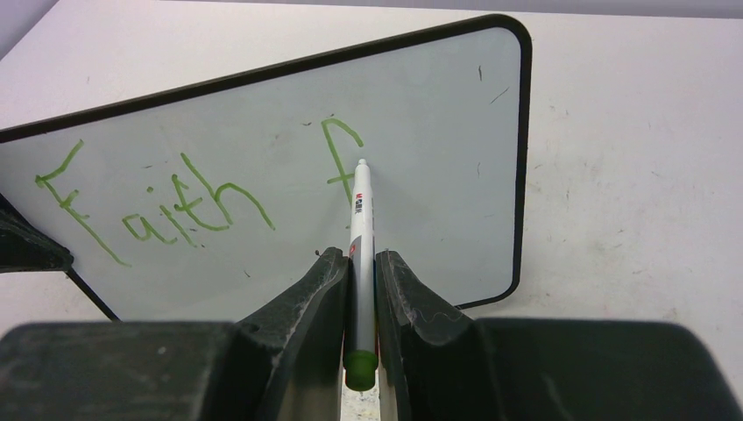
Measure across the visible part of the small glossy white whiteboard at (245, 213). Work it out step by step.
Physical size ≈ 27.7 cm
Edges: (73, 252), (525, 150)
Apparent size = √((525 - 73)² + (252 - 150)²) = 463 px
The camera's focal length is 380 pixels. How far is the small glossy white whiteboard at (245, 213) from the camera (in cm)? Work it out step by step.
Depth = focal length · physical size / apparent size = 380 · 27.7 / 463 = 22.7 cm
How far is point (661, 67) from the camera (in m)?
0.421
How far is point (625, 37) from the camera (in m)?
0.451
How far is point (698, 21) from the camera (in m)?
0.447
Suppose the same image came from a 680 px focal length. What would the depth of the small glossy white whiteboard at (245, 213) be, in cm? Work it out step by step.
Depth = focal length · physical size / apparent size = 680 · 27.7 / 463 = 40.7 cm
